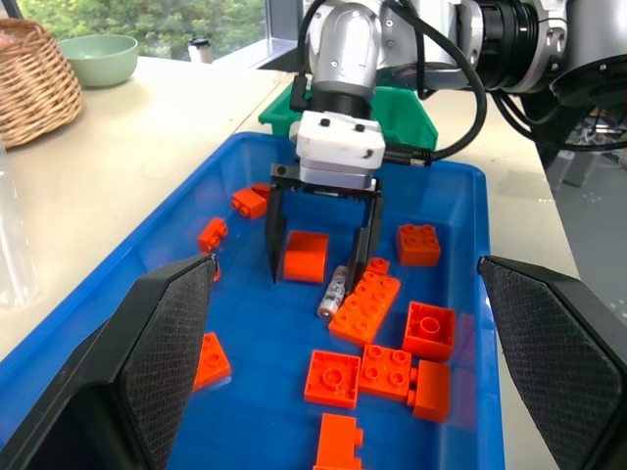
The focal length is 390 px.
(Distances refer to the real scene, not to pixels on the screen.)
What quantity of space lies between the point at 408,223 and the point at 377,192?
100mm

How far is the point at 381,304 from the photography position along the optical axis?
26.6cm

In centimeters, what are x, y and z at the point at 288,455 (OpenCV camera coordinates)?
(-1.2, 11.7, 20.7)

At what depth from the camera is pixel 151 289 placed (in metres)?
0.074

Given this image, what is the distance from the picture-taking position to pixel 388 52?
252 millimetres

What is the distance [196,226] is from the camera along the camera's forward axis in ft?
1.029

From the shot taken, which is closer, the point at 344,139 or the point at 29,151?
the point at 344,139

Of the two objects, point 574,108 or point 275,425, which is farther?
point 574,108

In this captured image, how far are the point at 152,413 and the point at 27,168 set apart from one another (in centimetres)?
49.9

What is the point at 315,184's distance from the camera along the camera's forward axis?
26.0cm

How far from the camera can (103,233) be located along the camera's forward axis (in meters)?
0.351

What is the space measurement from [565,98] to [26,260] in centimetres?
43.5

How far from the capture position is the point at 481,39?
251 millimetres

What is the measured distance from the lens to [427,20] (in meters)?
0.241

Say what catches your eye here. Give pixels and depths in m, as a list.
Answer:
- green bin (402, 113): 0.433 m

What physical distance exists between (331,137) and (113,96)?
0.547 m

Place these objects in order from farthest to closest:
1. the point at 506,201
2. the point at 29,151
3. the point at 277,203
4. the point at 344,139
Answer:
the point at 29,151, the point at 506,201, the point at 277,203, the point at 344,139

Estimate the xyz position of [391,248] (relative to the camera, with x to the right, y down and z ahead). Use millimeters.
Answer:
(69, 7, 326)
